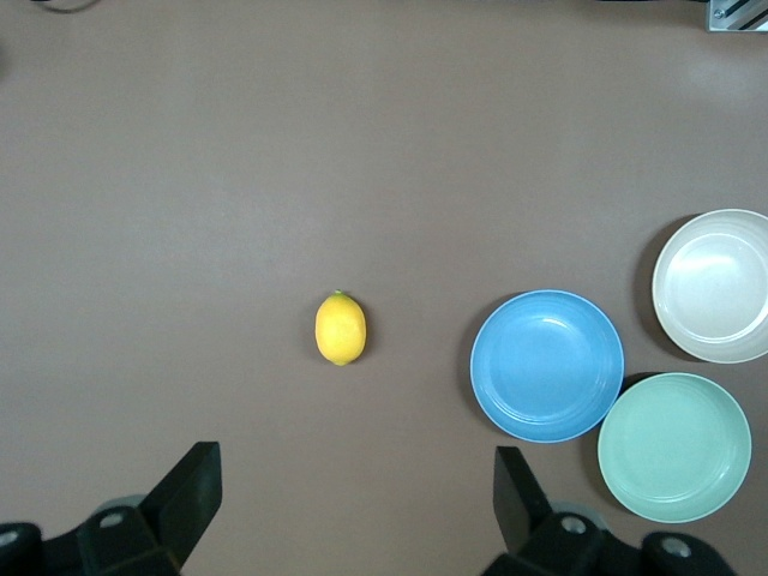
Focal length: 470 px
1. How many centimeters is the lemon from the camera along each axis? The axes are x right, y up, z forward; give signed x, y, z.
(-5.7, -3.3, 55.6)
